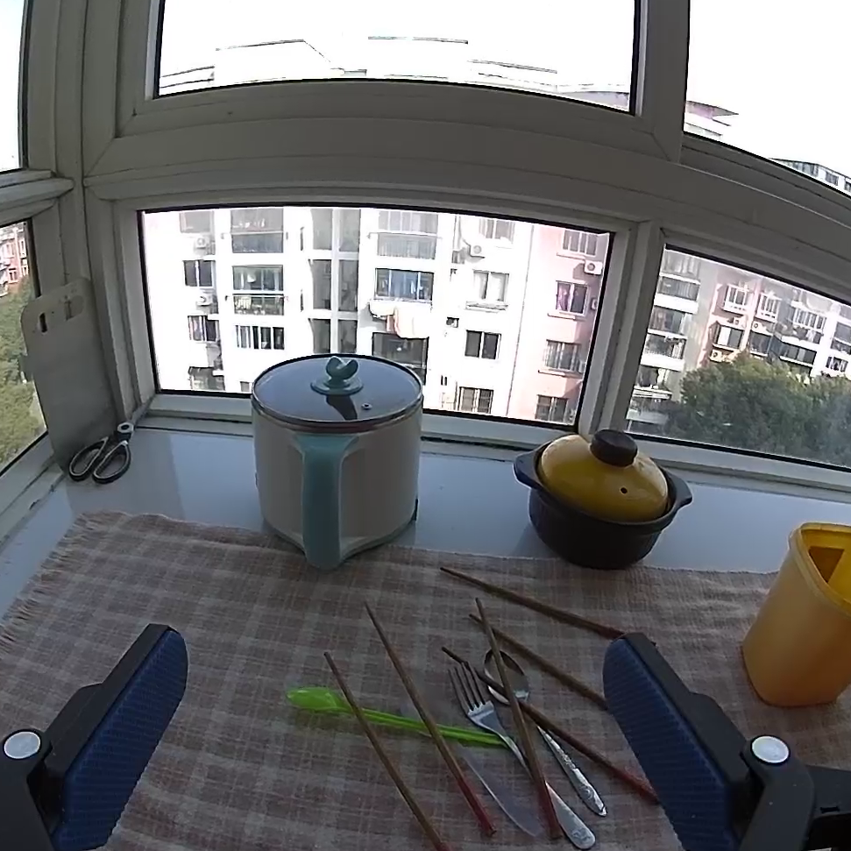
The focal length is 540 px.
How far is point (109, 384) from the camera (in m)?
0.708
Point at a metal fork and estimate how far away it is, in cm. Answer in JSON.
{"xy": [472, 696], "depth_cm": 39.9}
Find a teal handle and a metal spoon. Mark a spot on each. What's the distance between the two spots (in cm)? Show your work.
Teal handle: at (322, 450), depth ≈ 43.9 cm
Metal spoon: at (574, 775), depth ≈ 33.7 cm
Difference across the image ≈ 30.6 cm
Depth difference = 43.9 - 33.7 = 10.2 cm
Distance = √(difference across the image² + depth difference²) = √(30.6² + 10.2²) = 32.3 cm
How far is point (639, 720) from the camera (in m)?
0.091
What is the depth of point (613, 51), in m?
0.429
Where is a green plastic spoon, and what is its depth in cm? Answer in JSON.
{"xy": [322, 699], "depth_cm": 37.6}
